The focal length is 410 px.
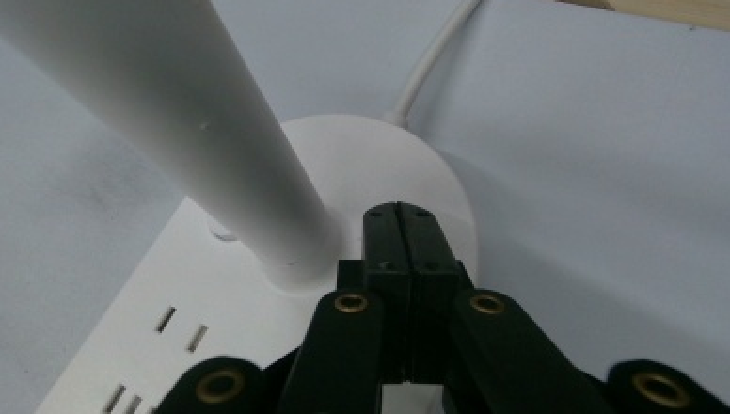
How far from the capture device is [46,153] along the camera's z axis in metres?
0.20

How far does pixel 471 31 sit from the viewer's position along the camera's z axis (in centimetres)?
18.8

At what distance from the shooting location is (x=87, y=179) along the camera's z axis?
18.8 cm

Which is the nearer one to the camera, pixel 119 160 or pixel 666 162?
pixel 666 162

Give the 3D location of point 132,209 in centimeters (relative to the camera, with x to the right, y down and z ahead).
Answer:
(-10.2, 0.1, 17.5)

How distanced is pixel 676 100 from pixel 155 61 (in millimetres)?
177

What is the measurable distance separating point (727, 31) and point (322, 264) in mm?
185

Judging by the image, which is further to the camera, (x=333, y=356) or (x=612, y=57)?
(x=612, y=57)

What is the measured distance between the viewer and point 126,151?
0.19 meters

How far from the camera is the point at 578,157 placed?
151mm

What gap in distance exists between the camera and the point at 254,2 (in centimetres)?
22.4

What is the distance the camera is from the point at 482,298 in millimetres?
69

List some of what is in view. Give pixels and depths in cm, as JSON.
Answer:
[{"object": "lamp stem", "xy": [170, 104], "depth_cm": 5.2}]

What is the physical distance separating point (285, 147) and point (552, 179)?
0.11 meters

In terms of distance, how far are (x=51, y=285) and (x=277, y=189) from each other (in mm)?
148

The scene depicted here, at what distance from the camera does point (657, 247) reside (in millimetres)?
133

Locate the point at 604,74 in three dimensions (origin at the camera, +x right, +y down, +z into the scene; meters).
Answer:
(0.095, -0.053, 0.164)

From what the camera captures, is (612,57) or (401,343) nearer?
(401,343)
